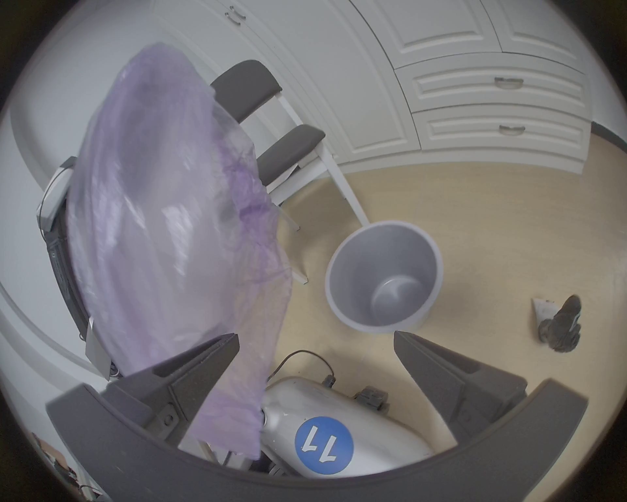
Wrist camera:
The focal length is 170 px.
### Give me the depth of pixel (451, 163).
Estimated at 579 mm.

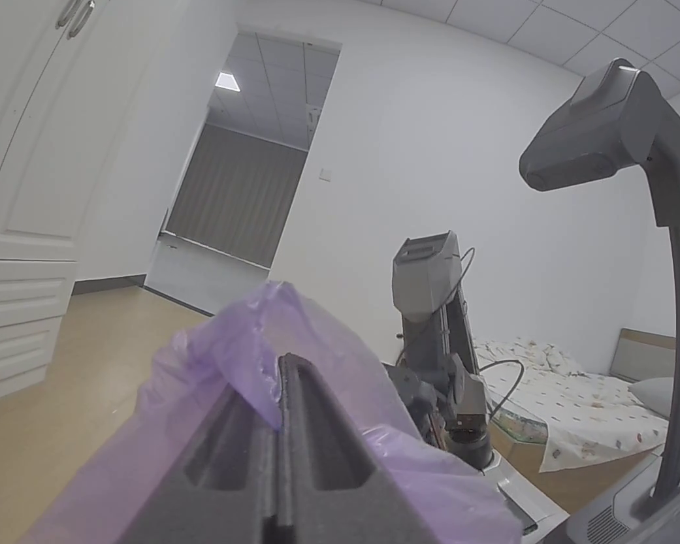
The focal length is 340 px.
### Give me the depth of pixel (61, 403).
Estimated at 832 mm.

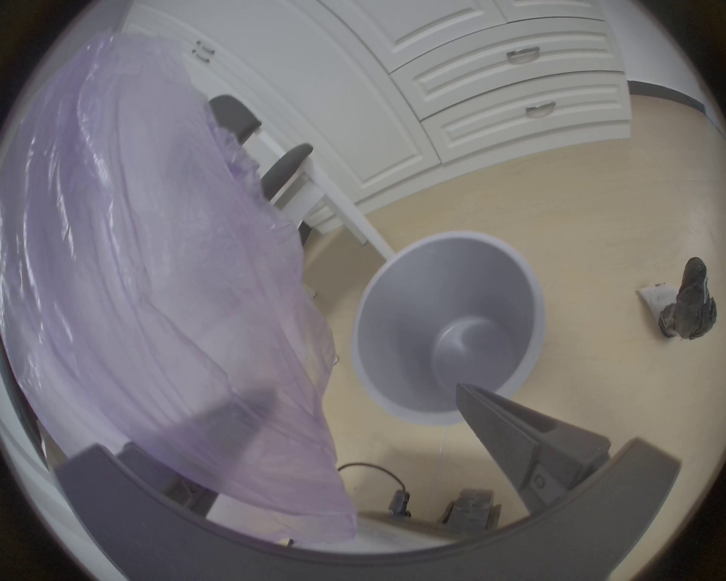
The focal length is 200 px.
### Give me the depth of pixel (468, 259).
Estimated at 249 mm.

